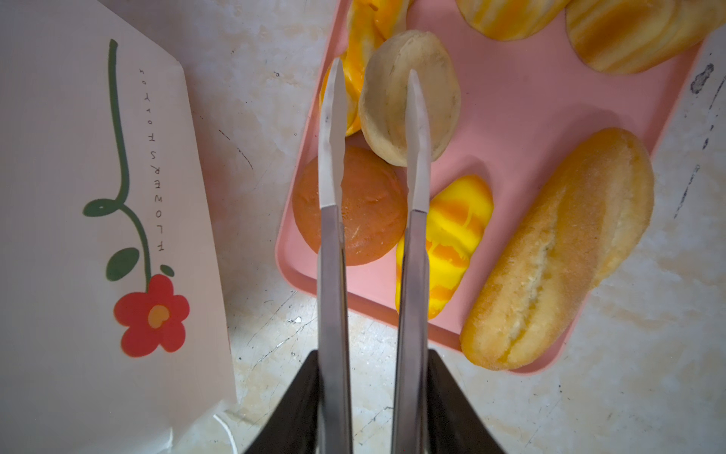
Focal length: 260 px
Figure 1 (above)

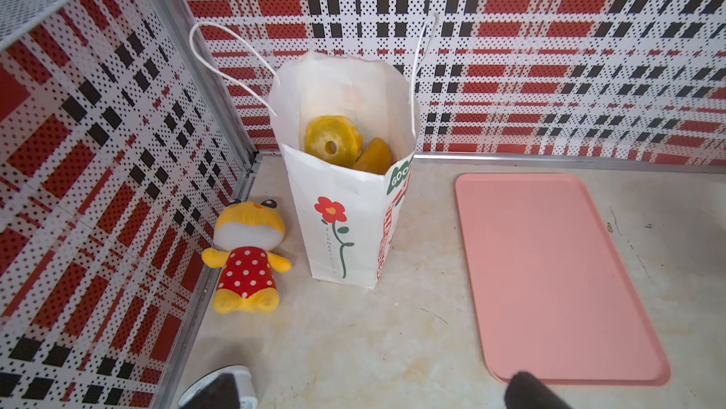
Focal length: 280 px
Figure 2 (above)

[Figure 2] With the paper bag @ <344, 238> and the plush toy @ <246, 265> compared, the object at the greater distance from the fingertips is the plush toy.
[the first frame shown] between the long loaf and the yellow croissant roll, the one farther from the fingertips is the long loaf.
